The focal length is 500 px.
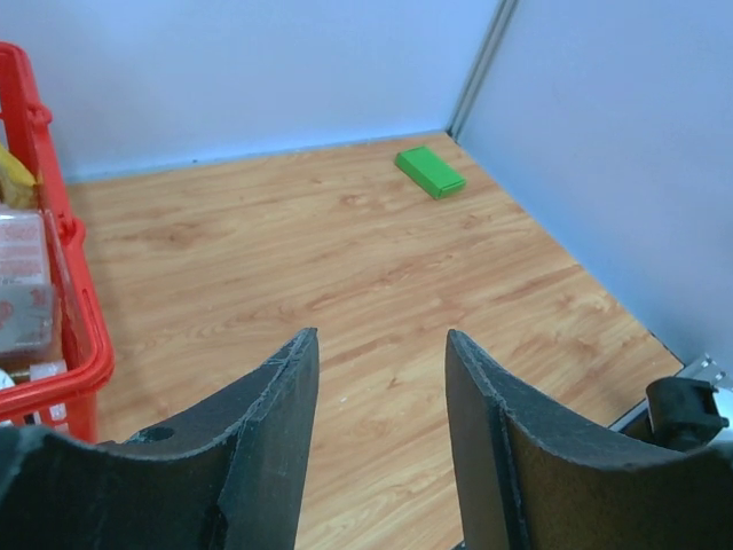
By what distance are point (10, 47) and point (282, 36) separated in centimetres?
39.0

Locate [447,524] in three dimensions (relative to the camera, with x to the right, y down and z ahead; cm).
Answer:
(9.3, 28.5, 55.9)

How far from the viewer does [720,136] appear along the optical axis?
0.76 m

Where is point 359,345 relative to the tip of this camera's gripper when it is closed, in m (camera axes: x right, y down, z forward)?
(-0.014, 0.080, 0.548)

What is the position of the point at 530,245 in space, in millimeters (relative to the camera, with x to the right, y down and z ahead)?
(321, -57, 955)

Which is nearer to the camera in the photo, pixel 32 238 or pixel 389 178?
pixel 32 238

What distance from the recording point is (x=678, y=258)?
0.86m

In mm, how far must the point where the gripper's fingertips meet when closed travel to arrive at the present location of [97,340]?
274

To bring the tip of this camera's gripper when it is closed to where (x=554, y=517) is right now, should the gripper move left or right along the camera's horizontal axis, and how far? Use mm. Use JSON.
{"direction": "right", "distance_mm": 18}

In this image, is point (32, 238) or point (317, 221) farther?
point (317, 221)

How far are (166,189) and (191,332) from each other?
28.3 cm

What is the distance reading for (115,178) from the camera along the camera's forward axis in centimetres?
80.5

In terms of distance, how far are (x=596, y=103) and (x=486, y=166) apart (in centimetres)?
30.3

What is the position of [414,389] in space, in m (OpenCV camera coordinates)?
(0.065, 0.155, 0.669)

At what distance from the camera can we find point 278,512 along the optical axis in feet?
0.30

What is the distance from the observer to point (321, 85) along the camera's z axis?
91.7 cm

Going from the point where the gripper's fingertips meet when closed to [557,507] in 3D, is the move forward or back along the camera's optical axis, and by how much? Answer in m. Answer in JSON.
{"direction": "back", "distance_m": 0.094}

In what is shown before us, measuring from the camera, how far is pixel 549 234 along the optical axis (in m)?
1.00

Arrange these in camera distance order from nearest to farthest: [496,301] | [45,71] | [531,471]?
[531,471] < [45,71] < [496,301]

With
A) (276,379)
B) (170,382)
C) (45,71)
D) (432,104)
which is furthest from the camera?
(432,104)

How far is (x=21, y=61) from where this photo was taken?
53.0cm

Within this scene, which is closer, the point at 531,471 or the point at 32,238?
the point at 531,471

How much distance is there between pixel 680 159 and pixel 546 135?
273 millimetres

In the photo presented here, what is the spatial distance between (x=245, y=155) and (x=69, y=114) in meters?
0.29

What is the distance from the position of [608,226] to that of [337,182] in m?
0.54

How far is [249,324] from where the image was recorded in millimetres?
673

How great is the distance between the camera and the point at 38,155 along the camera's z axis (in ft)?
1.50
